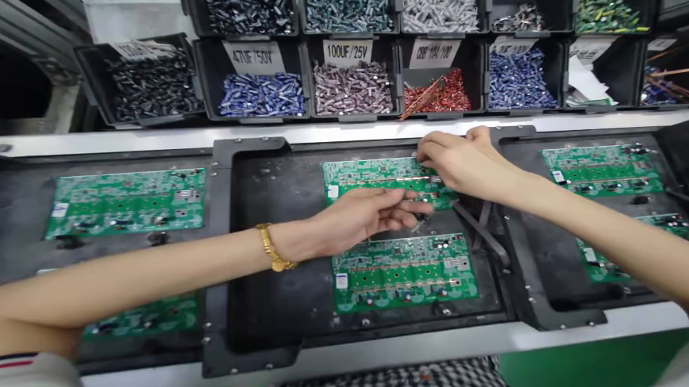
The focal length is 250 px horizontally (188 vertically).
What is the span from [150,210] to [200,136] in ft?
0.437

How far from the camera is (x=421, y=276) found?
0.287 meters

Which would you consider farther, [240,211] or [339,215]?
[240,211]

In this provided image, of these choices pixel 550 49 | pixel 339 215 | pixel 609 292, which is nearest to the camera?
pixel 339 215

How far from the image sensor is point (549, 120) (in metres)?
0.320

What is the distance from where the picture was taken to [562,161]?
31.1cm

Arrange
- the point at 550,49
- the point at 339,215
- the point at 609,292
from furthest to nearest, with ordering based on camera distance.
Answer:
the point at 550,49
the point at 609,292
the point at 339,215

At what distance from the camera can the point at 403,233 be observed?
298 mm

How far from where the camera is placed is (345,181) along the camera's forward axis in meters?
0.315

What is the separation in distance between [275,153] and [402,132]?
17.4 centimetres

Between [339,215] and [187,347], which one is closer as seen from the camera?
[339,215]

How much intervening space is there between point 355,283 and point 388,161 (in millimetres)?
198

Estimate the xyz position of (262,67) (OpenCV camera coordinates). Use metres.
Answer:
(-0.110, -0.231, 0.345)

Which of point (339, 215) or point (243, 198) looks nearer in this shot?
point (339, 215)

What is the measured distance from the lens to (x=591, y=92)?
0.325 meters

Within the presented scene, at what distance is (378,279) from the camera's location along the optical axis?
0.289 m

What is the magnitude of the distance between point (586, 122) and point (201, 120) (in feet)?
1.769

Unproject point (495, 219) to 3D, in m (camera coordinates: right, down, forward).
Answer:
(0.176, 0.041, 0.272)

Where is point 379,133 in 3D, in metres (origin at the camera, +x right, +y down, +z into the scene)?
(0.050, -0.110, 0.336)

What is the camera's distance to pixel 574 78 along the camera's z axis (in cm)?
32.4

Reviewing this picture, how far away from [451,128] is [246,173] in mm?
283

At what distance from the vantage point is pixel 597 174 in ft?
1.001

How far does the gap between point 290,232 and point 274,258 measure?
30 mm
